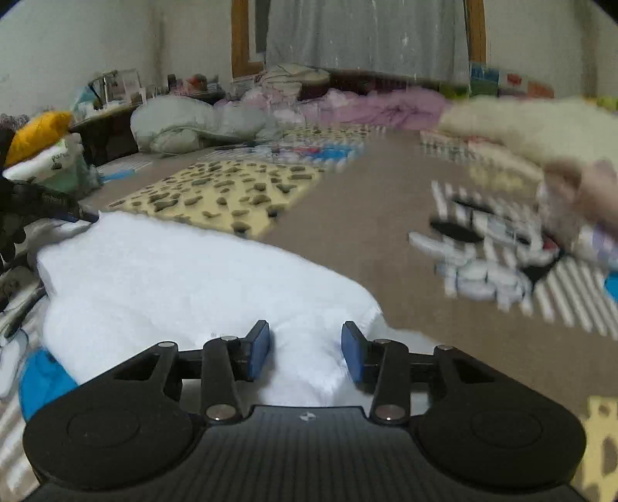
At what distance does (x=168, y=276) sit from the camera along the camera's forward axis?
18.5 centimetres

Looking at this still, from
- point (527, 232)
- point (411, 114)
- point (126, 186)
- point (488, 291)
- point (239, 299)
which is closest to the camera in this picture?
point (239, 299)

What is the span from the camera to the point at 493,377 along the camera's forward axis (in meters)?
0.065

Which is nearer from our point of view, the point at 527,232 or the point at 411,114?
the point at 527,232

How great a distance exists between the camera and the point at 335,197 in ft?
1.193

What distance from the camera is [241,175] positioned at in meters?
0.457

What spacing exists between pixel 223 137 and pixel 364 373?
0.790 metres

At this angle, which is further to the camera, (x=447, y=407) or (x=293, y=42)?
(x=293, y=42)

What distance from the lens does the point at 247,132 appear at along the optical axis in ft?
2.467

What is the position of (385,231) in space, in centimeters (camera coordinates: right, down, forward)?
(8.1, -2.9, 28.4)

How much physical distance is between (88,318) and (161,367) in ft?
0.396

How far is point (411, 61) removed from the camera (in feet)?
3.748

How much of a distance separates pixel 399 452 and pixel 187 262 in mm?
190

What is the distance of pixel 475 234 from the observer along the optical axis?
0.278 meters

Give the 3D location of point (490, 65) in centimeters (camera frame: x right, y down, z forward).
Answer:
(97.5, -103.0, 100.8)

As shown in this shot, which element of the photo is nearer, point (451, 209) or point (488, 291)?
point (488, 291)

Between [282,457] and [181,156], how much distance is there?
0.784 meters

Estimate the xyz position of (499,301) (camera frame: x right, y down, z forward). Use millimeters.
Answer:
(153, 32, 187)

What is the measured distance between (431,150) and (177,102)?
2.561ft

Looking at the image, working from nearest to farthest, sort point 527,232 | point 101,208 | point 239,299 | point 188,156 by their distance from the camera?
point 239,299 → point 527,232 → point 101,208 → point 188,156

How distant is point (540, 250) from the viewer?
0.808 feet

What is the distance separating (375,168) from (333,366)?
1.437ft

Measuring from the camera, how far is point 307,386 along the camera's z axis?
0.116 m
